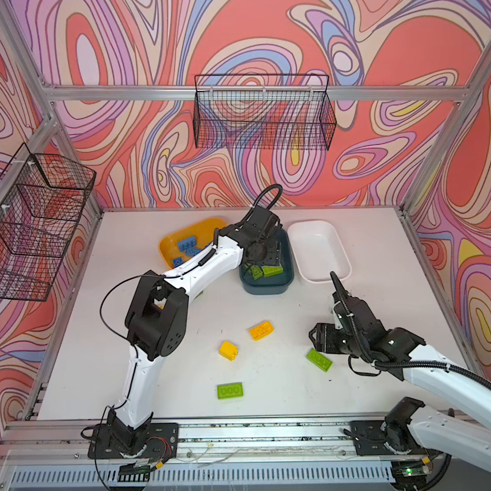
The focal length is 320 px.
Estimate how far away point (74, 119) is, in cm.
100.5
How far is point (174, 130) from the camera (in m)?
1.041
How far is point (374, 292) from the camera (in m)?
1.013
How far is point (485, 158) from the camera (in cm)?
88.3
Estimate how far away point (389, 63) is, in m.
0.904
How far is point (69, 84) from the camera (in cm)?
91.9
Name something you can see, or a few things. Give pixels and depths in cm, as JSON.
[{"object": "orange yellow lego", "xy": [258, 332], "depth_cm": 91.6}]
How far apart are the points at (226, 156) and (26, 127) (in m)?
0.588
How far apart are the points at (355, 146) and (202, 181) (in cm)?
54.4
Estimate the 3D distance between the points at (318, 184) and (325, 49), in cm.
46.1
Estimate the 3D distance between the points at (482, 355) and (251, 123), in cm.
95.5
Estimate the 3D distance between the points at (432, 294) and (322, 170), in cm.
54.4
